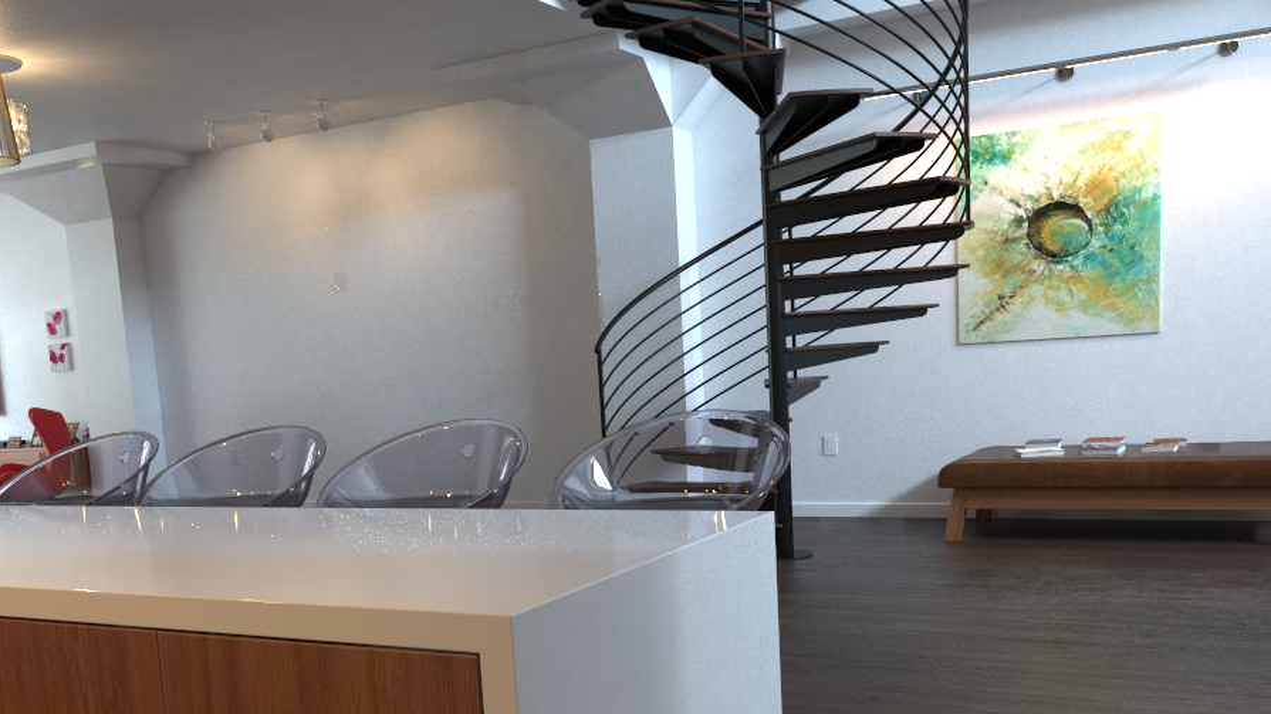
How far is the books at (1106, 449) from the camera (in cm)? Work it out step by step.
Edges: (1080, 450), (1126, 449)
Real size ≈ 24.5 cm
Size in pixels = √((1126 − 1080)² + (450 − 449)²) = 46 px
Focal length ≈ 1260 px
Distance = focal length × real size ÷ size in pixels = 1260 × 24.5 ÷ 46 = 671.1 cm
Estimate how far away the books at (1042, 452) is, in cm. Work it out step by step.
Edges: (1015, 453), (1063, 451)
Real size ≈ 26.6 cm
Size in pixels = √((1063 − 1015)² + (453 − 451)²) = 48 px
Distance = focal length × real size ÷ size in pixels = 1260 × 26.6 ÷ 48 = 698.2 cm
